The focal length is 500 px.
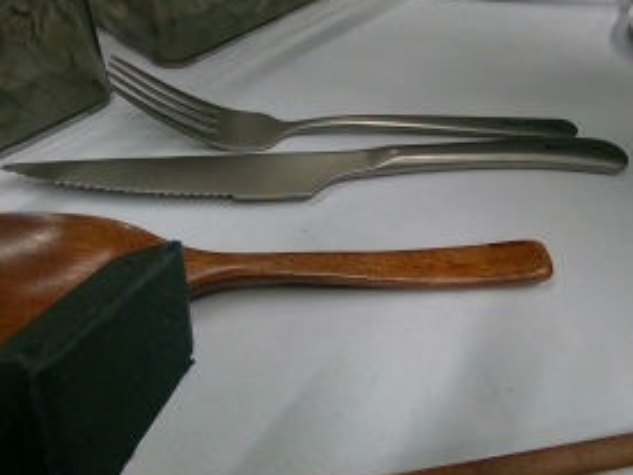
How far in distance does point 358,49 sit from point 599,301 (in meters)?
0.163

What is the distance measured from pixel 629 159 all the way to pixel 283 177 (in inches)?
6.01

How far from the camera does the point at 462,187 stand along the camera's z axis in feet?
0.606

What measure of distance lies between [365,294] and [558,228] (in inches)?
3.15

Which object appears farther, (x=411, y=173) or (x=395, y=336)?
(x=411, y=173)

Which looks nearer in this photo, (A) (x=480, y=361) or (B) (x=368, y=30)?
(A) (x=480, y=361)

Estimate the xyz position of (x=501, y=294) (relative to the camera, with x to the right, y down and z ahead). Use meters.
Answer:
(0.059, 0.018, 0.154)

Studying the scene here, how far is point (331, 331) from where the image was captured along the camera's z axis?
0.469ft

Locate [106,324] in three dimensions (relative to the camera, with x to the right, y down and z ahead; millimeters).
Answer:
(-27, 11, 67)

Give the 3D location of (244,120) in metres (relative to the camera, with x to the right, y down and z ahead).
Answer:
(-0.027, -0.046, 0.198)

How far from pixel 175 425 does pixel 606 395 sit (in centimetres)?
11.7

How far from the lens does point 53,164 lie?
170 millimetres

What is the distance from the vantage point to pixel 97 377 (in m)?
0.066

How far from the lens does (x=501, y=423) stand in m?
0.128

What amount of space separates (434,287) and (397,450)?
5.2cm

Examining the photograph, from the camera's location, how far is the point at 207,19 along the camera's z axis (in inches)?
8.54

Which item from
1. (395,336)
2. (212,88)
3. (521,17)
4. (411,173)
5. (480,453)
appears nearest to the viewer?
(480,453)

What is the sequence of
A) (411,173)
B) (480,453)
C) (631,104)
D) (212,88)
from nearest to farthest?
(480,453) → (411,173) → (212,88) → (631,104)

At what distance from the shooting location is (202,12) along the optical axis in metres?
0.213

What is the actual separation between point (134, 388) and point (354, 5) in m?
0.254

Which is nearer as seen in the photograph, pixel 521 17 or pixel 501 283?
pixel 501 283

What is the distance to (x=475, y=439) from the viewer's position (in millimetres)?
125

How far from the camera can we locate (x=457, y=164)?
7.42 inches
